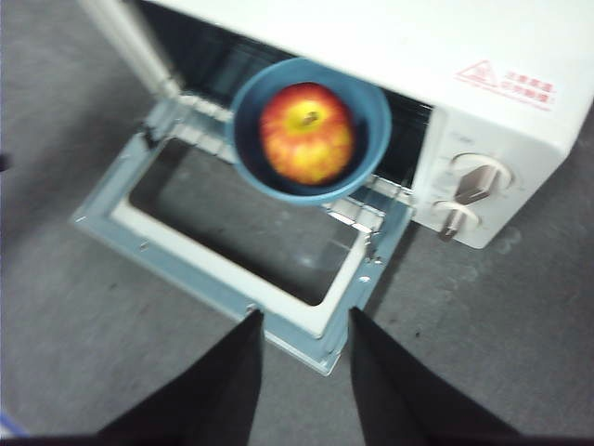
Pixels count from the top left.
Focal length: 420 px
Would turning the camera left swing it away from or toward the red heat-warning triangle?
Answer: Away from.
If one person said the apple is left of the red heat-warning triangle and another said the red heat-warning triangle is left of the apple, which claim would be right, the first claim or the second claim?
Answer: The first claim.
